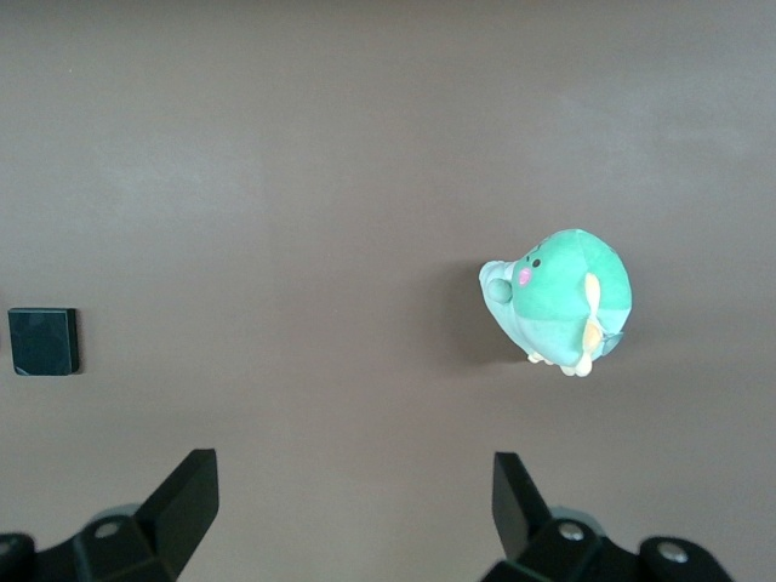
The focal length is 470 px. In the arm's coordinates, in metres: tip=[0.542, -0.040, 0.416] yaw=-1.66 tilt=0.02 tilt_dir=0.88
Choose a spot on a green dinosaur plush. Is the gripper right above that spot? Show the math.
Green dinosaur plush: at (560, 297)
Spot straight below the gripper: (385, 306)
Gap right in the picture ≈ 0.155 m
Gap up in the picture ≈ 0.028 m
Picture right, in the arm's axes = (cos(yaw), sin(yaw)) = (cos(-1.66), sin(-1.66)) = (-0.089, -0.996)
Picture up, in the arm's axes = (-sin(yaw), cos(yaw)) = (0.996, -0.089)
Move = gap right × picture right + gap up × picture up = 0.155 × (-0.089, -0.996) + 0.028 × (0.996, -0.089) = (0.014, -0.157) m
Target = tip + move = (0.542, -0.040) + (0.014, -0.157) = (0.556, -0.197) m
Length of the move = √(0.014² + (-0.157)²) = 0.158 m
Lined up (within 0.02 m)? 0.158 ≥ 0.02, so no
